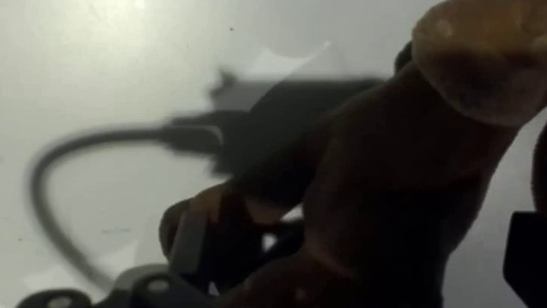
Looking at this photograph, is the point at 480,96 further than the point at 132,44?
No

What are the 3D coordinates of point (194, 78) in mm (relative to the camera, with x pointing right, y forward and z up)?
(-32, 219, 30)

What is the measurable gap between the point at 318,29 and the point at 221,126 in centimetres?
5.5

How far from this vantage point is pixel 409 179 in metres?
0.15

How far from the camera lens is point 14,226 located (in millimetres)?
222

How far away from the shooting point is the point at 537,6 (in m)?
0.14

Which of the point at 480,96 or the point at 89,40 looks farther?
the point at 89,40

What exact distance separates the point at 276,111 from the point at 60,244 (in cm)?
10.4

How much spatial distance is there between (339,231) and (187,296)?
57 millimetres

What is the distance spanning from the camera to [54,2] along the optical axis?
210 millimetres

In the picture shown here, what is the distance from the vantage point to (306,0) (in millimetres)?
219

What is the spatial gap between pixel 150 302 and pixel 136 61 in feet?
0.42

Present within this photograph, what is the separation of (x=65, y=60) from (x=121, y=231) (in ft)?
0.24

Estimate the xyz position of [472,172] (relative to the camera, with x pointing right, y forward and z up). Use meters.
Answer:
(0.053, 0.149, -0.005)

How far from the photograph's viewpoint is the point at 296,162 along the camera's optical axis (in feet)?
0.62

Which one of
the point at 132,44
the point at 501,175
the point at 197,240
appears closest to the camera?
the point at 197,240

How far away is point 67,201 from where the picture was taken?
22.2 cm

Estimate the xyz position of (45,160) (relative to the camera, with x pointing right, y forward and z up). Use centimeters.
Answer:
(-9.1, 21.9, -0.3)

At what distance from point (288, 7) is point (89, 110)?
8.8cm

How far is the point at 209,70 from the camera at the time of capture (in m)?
0.22

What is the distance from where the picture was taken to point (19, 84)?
0.21 meters

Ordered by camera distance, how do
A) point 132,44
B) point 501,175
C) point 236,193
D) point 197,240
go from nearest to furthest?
1. point 197,240
2. point 236,193
3. point 132,44
4. point 501,175
